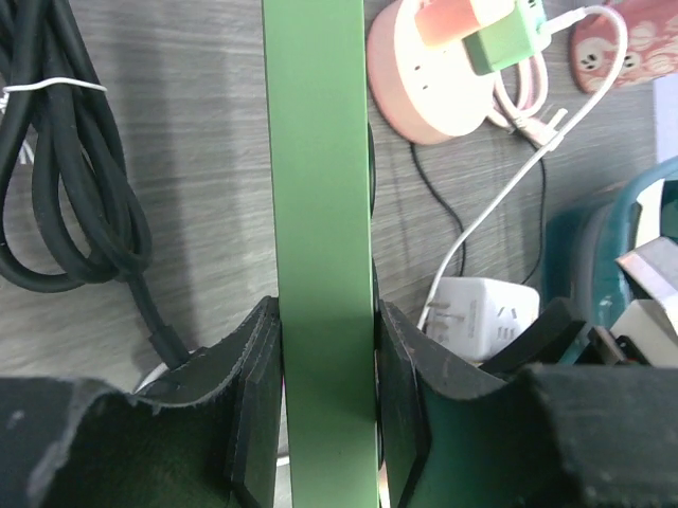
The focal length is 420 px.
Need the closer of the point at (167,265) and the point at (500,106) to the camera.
It looks like the point at (167,265) is nearer.

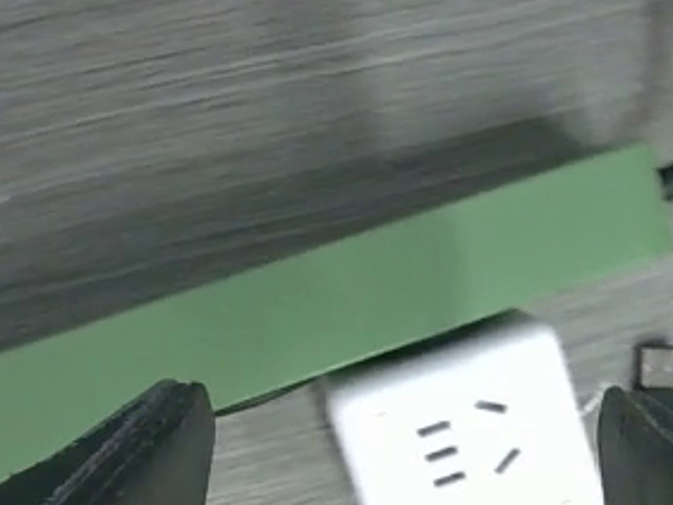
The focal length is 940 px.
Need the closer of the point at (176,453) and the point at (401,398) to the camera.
It looks like the point at (176,453) is nearer.

